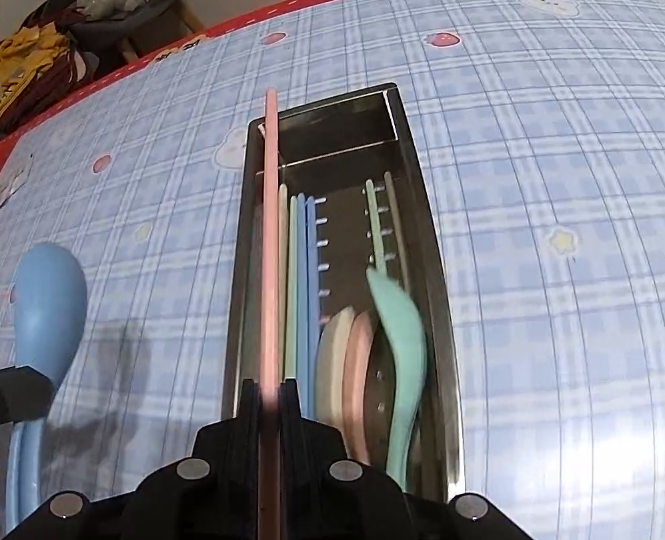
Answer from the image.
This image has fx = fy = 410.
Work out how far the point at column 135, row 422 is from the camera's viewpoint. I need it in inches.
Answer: 8.5 in
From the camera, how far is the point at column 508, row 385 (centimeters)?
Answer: 17.2 cm
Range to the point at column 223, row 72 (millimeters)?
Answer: 380 mm
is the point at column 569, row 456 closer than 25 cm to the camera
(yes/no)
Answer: Yes
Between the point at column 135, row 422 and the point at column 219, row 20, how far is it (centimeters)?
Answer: 126.3 cm
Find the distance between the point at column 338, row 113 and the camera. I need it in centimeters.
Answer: 24.3 cm
